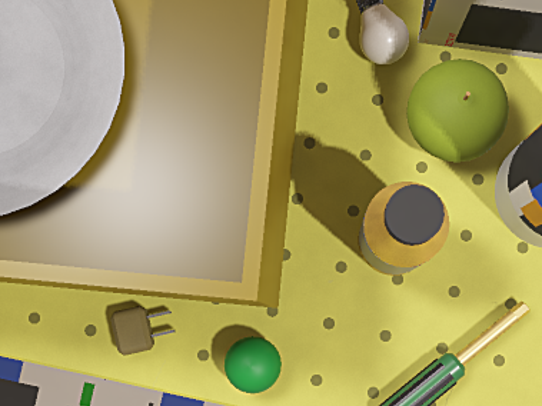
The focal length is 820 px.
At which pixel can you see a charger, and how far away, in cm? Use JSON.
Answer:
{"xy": [135, 329], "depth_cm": 52.9}

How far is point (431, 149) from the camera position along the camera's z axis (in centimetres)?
51.4

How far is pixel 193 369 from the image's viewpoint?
0.539 meters

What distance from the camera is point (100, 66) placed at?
1.820 ft

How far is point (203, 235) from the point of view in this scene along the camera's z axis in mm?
549

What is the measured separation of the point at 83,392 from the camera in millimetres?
1228

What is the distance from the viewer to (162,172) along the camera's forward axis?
21.92 inches

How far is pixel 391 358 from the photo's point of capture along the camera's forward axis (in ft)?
1.743

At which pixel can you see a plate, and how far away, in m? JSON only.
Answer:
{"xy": [7, 57], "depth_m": 0.571}

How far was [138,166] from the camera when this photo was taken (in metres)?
0.558
